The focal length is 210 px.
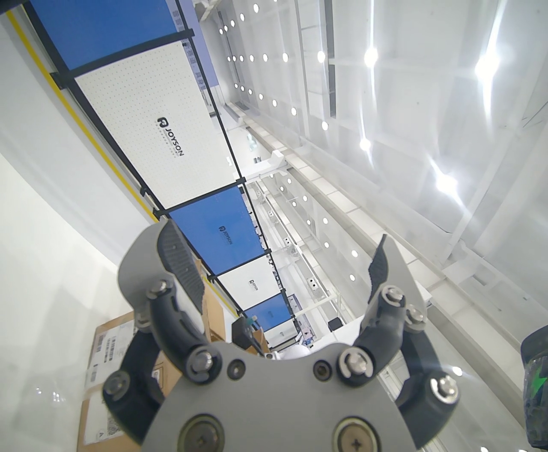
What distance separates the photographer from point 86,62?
150.4cm

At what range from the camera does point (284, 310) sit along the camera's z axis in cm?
469.5

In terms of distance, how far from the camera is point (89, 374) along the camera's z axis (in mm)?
327

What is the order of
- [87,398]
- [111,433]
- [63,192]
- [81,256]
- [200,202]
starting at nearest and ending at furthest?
[111,433] → [87,398] → [81,256] → [63,192] → [200,202]

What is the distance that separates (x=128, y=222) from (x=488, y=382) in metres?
7.045

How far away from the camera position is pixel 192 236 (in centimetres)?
286.1

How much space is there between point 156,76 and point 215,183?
3.815 feet

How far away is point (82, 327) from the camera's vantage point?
0.368 meters

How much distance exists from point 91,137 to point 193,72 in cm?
108.7

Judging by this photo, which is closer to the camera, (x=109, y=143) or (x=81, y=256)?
(x=81, y=256)

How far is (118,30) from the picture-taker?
1.461m

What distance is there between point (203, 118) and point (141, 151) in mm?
720

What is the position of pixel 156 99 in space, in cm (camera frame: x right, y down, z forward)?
(-114.7, -118.4, 183.5)

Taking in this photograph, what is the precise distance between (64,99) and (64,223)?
1.947 metres

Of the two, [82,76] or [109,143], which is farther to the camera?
[109,143]

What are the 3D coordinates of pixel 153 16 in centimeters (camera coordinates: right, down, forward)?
(-101.0, -168.1, 148.7)

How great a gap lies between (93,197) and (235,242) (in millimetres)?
1891

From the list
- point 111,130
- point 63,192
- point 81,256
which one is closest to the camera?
point 81,256

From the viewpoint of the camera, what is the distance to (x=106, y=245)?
1.437 m

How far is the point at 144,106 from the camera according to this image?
1.834 meters

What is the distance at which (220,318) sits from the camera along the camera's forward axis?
2.117 ft

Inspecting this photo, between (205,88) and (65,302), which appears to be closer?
(65,302)

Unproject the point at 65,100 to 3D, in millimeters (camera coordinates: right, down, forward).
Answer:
(-1750, -1030, 1515)
